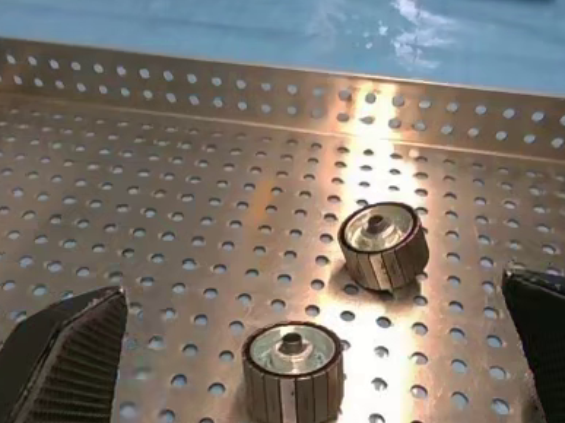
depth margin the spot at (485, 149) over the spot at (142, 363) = 0.108 m
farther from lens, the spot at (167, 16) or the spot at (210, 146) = the spot at (167, 16)
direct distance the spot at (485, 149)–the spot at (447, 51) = 0.123 m
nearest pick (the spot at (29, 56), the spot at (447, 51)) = the spot at (29, 56)
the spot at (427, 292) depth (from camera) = 0.253 m
